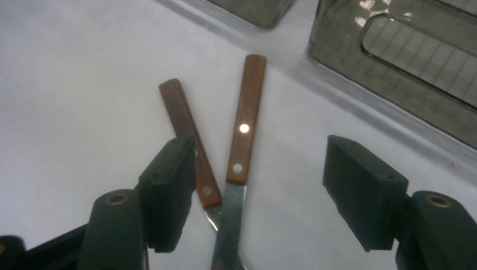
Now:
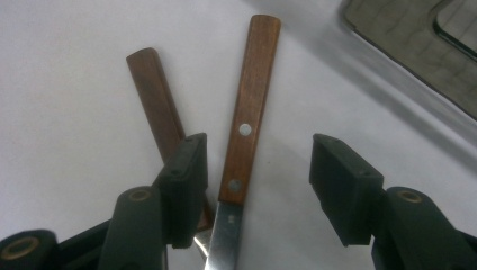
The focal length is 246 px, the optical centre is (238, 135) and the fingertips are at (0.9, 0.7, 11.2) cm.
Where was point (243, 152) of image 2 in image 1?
[243, 144]
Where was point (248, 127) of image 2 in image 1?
[246, 127]
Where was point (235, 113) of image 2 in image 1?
[236, 118]
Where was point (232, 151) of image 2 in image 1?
[235, 144]
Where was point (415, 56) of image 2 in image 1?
[363, 75]
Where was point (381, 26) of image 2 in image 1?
[337, 58]
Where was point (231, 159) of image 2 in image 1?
[234, 150]
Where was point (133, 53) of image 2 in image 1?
[163, 82]
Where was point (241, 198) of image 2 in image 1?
[244, 178]
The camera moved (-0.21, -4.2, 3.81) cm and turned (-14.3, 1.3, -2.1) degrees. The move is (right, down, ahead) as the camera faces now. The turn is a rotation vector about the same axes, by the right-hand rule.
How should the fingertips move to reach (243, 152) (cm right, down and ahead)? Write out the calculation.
In image 1: (243, 144)
Lens distortion: small
With the camera's turn undone = (243, 144) rotated by (14.3, -1.3, 2.1) degrees = (238, 82)
Shift in y = 82 - 152 = -70 px
Pixels from centre = 82 - 135 = -53 px
Depth = (focal length × move down - pixels from centre × move ahead) / shift = (246 × (-4.2) - (-53) × 3.81) / (-70) = (-1033.2 - (-201.93)) / (-70) = -831.27 / (-70) = 11.9 cm
Right of the camera = (x - centre x) × depth / focal length = (243 - 238) × 11.9 / 246 = 0.2 cm
Down from the camera = (y - centre y) × depth / focal length = (152 - 135) × 11.9 / 246 = 0.8 cm
From the fingertips = (right, down, depth) - fingertips = (0.2, 0.8, 11.9) - (0.9, 0.7, 11.2) = (-0.7, 0.1, 0.7) cm
Between the fingers? yes
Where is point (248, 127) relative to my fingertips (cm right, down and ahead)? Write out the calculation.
In image 1: (246, 127)
Lens distortion: small
With the camera's turn undone = (246, 127) rotated by (14.3, -1.3, 2.1) degrees = (242, 64)
Shift in y = 64 - 127 = -63 px
Pixels from centre = 64 - 135 = -71 px
Depth = (focal length × move down - pixels from centre × move ahead) / shift = (246 × (-4.2) - (-71) × 3.81) / (-63) = (-1033.2 - (-270.51)) / (-63) = -762.69 / (-63) = 12.1 cm
Right of the camera = (x - centre x) × depth / focal length = (248 - 238) × 12.1 / 246 = 0.5 cm
Down from the camera = (y - centre y) × depth / focal length = (127 - 135) × 12.1 / 246 = -0.4 cm
From the fingertips = (right, down, depth) - fingertips = (0.5, -0.4, 12.1) - (0.9, 0.7, 11.2) = (-0.4, -1.1, 0.9) cm
Between the fingers? maybe
